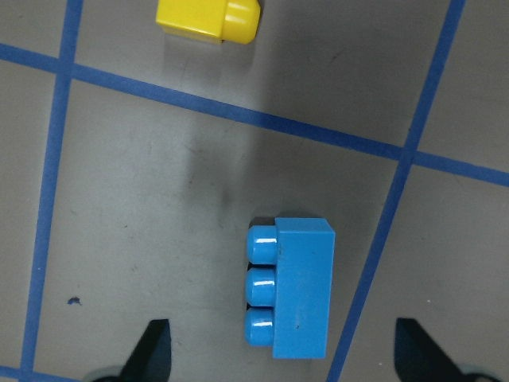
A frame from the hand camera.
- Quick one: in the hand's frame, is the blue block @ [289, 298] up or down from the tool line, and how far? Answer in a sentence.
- In the tool frame, the vertical correction needed to align with the blue block @ [289, 298] is 0.024 m down.
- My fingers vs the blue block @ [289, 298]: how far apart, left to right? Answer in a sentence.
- Measured sideways from the fingers, the position of the blue block @ [289, 298] is 0.009 m right.
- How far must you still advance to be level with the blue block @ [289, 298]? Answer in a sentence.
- The fingertips would draw level with the blue block @ [289, 298] after a forward move of 0.086 m.
